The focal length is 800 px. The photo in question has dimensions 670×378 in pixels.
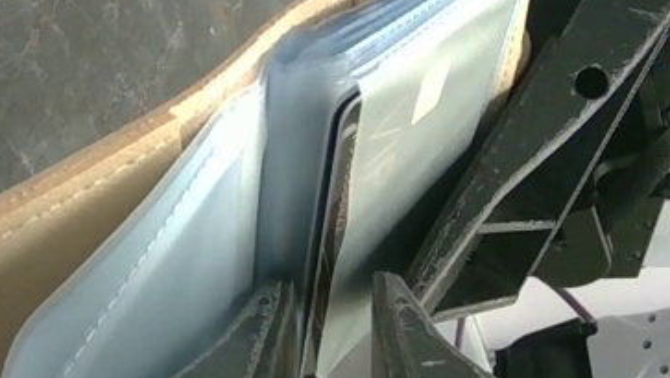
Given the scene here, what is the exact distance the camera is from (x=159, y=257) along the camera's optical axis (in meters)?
0.101

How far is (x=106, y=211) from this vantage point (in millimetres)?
95

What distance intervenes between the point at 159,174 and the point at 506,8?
0.088 meters

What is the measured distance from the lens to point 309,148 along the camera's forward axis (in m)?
0.121

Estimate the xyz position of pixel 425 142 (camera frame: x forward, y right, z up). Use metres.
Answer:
(0.152, 0.017, 0.009)

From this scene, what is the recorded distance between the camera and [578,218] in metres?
0.314

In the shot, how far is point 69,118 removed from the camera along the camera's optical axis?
0.276 m

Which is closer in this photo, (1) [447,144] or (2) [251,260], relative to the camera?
(2) [251,260]

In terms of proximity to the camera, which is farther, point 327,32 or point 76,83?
point 76,83

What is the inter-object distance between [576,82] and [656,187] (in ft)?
0.527

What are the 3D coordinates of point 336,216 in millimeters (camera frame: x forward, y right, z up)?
(133, 0, -5)

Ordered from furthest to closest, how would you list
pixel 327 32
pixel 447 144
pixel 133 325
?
pixel 447 144, pixel 327 32, pixel 133 325

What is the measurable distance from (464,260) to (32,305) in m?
0.131

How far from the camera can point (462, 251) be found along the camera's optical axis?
0.174m

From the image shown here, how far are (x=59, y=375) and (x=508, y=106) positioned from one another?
0.407ft

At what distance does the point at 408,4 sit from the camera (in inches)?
5.11

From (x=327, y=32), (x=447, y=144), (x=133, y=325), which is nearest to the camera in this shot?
(x=133, y=325)

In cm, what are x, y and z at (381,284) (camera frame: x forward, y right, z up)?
(13.6, 0.8, -1.6)

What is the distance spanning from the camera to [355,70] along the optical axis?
11.9cm

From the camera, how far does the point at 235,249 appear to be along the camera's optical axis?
123mm

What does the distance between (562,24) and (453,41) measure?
0.210 ft

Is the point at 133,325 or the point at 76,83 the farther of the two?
the point at 76,83

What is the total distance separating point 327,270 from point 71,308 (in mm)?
60
